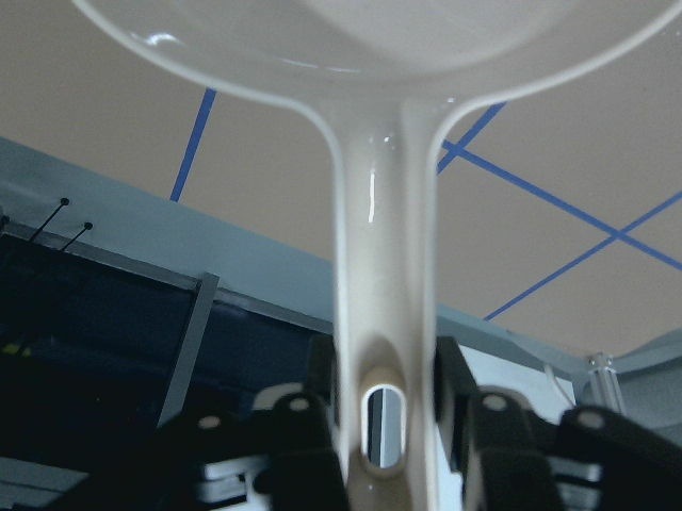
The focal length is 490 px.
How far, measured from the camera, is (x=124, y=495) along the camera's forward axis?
0.082m

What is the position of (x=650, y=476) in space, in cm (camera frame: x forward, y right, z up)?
(8.9, 5.6, -4.1)

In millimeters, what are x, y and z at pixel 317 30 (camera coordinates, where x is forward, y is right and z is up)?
(172, -10, 78)

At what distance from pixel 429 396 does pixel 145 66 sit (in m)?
0.404

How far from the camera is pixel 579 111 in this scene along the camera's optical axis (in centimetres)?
43.4

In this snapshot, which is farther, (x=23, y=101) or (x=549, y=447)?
(x=23, y=101)

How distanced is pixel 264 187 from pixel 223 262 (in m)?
1.200

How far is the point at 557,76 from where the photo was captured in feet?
0.490

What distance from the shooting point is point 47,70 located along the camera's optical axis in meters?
0.446

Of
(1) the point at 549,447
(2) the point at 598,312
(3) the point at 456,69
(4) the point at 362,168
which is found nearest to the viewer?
(1) the point at 549,447

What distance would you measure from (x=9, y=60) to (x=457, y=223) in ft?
1.511

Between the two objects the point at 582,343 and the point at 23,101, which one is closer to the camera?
the point at 23,101

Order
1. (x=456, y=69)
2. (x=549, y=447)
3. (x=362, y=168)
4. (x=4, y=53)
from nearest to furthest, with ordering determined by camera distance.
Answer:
1. (x=549, y=447)
2. (x=362, y=168)
3. (x=456, y=69)
4. (x=4, y=53)

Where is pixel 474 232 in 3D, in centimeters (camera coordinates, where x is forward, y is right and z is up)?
(54.9, 14.4, 2.4)

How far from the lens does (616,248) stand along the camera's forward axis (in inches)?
21.53

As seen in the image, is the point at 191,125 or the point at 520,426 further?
the point at 191,125

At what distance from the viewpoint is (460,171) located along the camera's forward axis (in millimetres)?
491

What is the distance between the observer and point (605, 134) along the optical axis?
0.448 m

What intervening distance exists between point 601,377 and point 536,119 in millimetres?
445

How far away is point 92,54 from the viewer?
0.429 metres

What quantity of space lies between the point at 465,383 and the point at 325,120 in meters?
0.088

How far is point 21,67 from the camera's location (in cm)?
44.8

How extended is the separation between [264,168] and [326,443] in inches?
17.06
